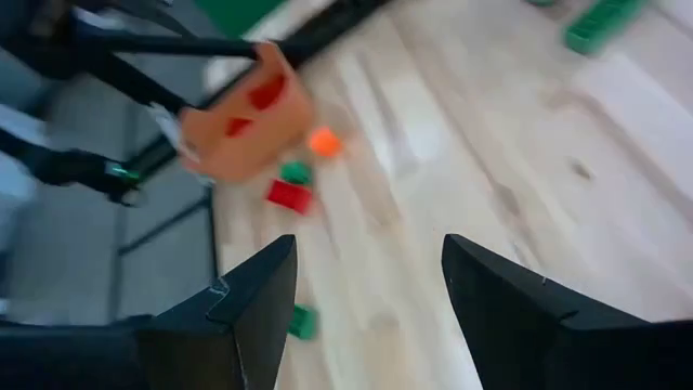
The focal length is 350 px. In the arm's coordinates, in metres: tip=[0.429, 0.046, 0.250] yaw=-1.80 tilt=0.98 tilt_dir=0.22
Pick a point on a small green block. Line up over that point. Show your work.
Small green block: pixel (304, 321)
Spot straight below the gripper: (520, 331)
Offset right in the image: about -0.209 m
Offset up in the image: about 0.020 m
Image right, in the arm's axes = (cos(yaw), sin(yaw)) = (cos(-1.80), sin(-1.80)) = (-0.227, -0.974)
Image up, in the arm's axes = (-sin(yaw), cos(yaw)) = (0.974, -0.227)
Move = offset right * image right + offset up * image up = -0.209 * (-0.227, -0.974) + 0.020 * (0.974, -0.227) = (0.067, 0.199) m
New position = tip + move = (0.429, 0.046) + (0.067, 0.199) = (0.496, 0.245) m
Length of the move = sqrt(0.067^2 + 0.199^2) = 0.210 m
Lined up already (within 0.02 m)? 0.210 >= 0.02, so no
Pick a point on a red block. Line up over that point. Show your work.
Red block: pixel (289, 195)
Spot straight below the gripper: (520, 331)
Offset right in the image: about -0.235 m
Offset up in the image: about 0.177 m
Image right, in the arm's axes = (cos(yaw), sin(yaw)) = (cos(-1.80), sin(-1.80)) = (-0.227, -0.974)
Image up, in the arm's axes = (-sin(yaw), cos(yaw)) = (0.974, -0.227)
Move = offset right * image right + offset up * image up = -0.235 * (-0.227, -0.974) + 0.177 * (0.974, -0.227) = (0.226, 0.189) m
New position = tip + move = (0.429, 0.046) + (0.226, 0.189) = (0.655, 0.235) m
Length of the move = sqrt(0.226^2 + 0.189^2) = 0.295 m
Lined up already (within 0.02 m)? 0.295 >= 0.02, so no
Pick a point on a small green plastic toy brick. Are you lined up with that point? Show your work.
Small green plastic toy brick: pixel (297, 172)
Spot straight below the gripper: (520, 331)
Offset right in the image: about -0.221 m
Offset up in the image: about 0.203 m
Image right, in the arm's axes = (cos(yaw), sin(yaw)) = (cos(-1.80), sin(-1.80)) = (-0.227, -0.974)
Image up, in the arm's axes = (-sin(yaw), cos(yaw)) = (0.974, -0.227)
Move = offset right * image right + offset up * image up = -0.221 * (-0.227, -0.974) + 0.203 * (0.974, -0.227) = (0.248, 0.169) m
New position = tip + move = (0.429, 0.046) + (0.248, 0.169) = (0.677, 0.215) m
Length of the move = sqrt(0.248^2 + 0.169^2) = 0.300 m
Lined up (within 0.02 m)? 0.300 >= 0.02, so no
